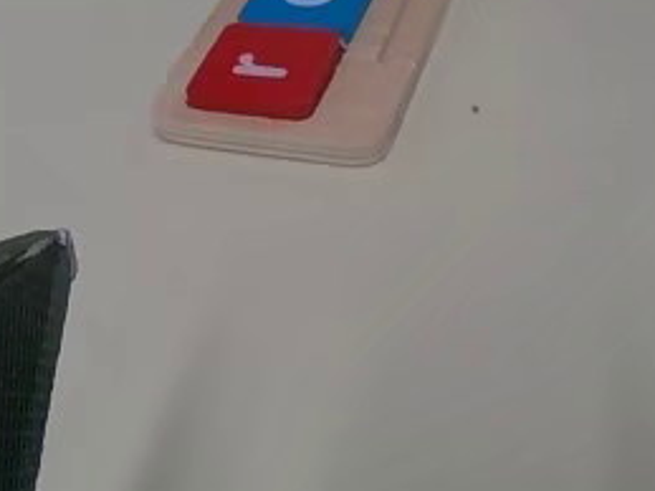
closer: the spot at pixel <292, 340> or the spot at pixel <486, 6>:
spot at pixel <292, 340>
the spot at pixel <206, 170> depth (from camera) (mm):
229
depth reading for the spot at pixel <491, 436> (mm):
173
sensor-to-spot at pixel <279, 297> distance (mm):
201
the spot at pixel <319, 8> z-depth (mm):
254
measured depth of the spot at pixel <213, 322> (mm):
198
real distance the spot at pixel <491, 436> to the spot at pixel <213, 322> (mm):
59
